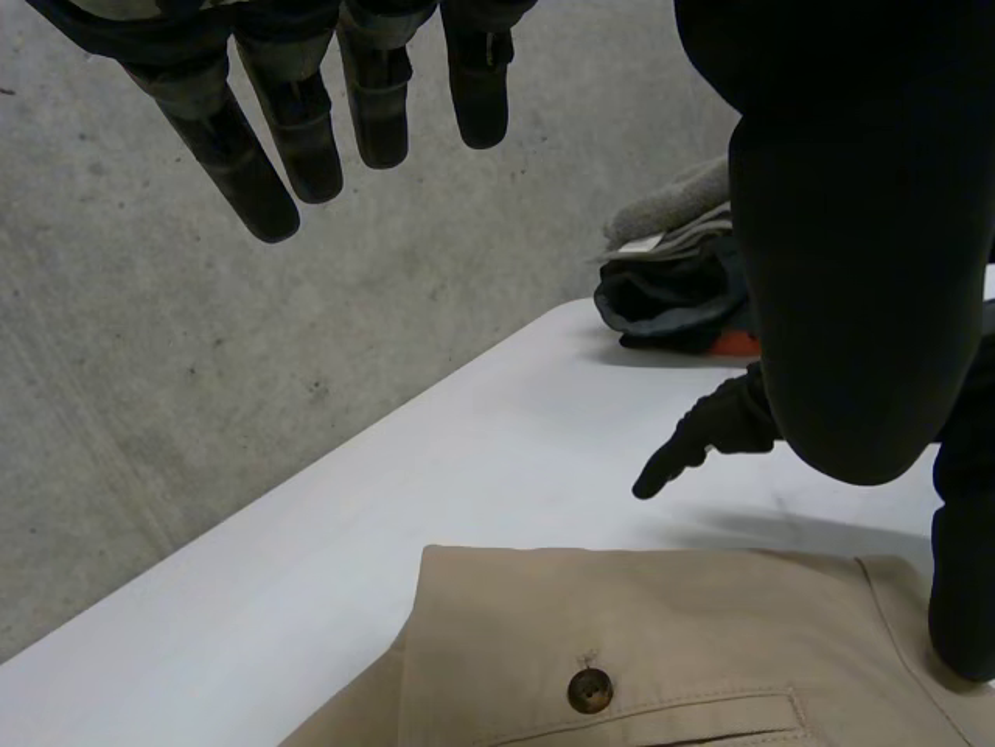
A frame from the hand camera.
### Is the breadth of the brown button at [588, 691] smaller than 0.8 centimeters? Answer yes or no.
no

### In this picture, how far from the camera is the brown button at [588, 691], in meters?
0.26

